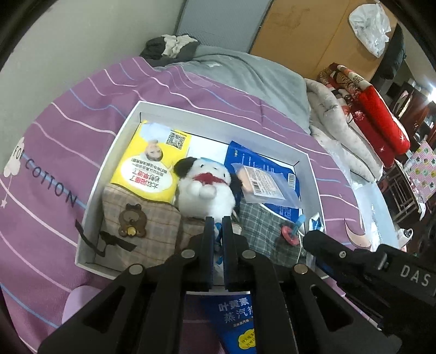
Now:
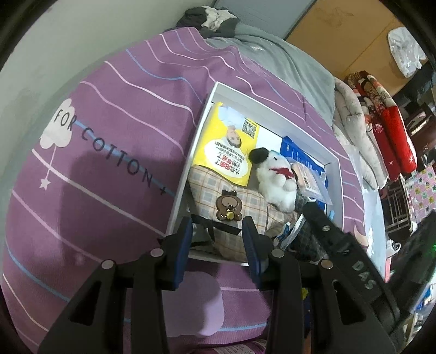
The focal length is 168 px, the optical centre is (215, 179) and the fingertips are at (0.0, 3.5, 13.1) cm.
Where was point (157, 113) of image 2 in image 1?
[84, 141]
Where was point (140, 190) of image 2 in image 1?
[64, 209]
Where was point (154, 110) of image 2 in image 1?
[82, 138]
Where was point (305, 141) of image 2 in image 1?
[259, 143]
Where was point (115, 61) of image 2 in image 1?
[59, 101]
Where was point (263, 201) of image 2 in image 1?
[175, 214]
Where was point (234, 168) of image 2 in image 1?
[151, 183]
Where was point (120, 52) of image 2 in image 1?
[65, 93]
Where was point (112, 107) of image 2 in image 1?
[50, 140]
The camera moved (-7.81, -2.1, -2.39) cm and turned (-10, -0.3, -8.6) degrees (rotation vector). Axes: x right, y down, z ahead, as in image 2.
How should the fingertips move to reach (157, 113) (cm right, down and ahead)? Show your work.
Match in image 1: (84, 141)
Lens distortion: too large to triangulate
Depth by eye ≈ 15.6 cm
Right of the camera ≈ -6.0 cm
Down from the camera ≈ -6.8 cm
Offset = (right, down, depth) - fingertips = (-6.0, -6.8, 15.6) - (0.0, 3.5, 13.1) = (-6.0, -10.3, 2.5) cm
Between the fingers? no
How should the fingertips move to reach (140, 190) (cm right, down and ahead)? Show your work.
Match in image 1: (64, 209)
Lens distortion: too large to triangulate
Depth by eye ≈ 13.1 cm
Right of the camera ≈ -6.3 cm
Down from the camera ≈ 0.9 cm
Offset = (right, down, depth) - fingertips = (-6.3, 0.9, 13.1) - (0.0, 3.5, 13.1) = (-6.3, -2.6, 0.0) cm
Between the fingers? no
